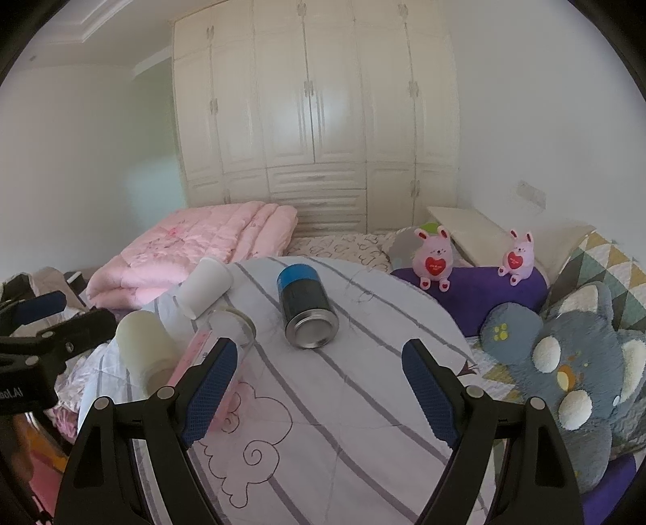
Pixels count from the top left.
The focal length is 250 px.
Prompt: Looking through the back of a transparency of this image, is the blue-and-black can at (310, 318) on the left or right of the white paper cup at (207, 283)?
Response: Left.

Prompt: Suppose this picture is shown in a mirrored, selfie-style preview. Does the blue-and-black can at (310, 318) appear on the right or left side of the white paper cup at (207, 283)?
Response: Left.

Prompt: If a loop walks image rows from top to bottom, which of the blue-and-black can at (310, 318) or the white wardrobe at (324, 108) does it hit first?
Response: The white wardrobe.

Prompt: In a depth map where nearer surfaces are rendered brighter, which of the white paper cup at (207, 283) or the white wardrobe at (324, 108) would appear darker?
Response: The white wardrobe.

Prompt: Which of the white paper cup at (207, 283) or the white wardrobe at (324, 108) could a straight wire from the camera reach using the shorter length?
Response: The white paper cup.

